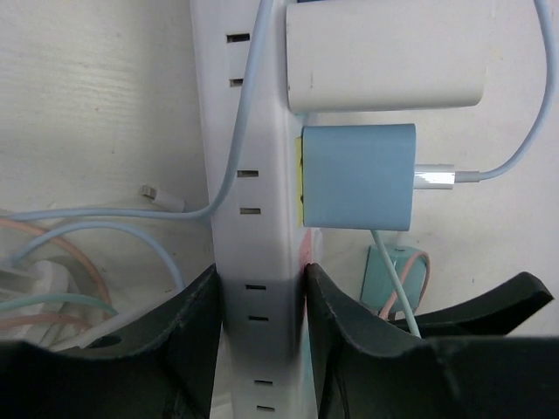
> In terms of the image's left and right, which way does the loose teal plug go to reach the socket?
left
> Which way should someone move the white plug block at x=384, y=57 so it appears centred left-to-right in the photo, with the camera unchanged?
left
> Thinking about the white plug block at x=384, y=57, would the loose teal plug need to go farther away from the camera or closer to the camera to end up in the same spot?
closer
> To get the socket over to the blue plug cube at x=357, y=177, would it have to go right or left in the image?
right
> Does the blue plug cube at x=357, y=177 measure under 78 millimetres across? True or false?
true
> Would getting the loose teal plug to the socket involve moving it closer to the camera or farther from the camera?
closer
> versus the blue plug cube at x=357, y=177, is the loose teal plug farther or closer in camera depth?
farther
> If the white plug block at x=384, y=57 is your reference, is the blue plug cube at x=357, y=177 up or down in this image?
down
